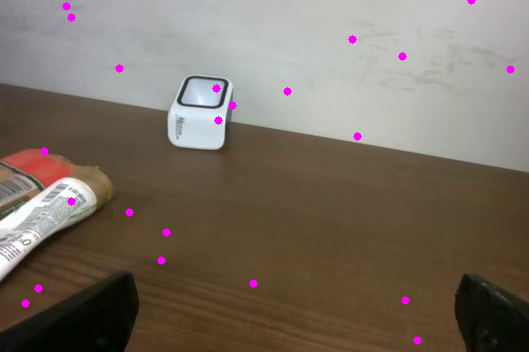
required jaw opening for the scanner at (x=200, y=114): 3.7 inches
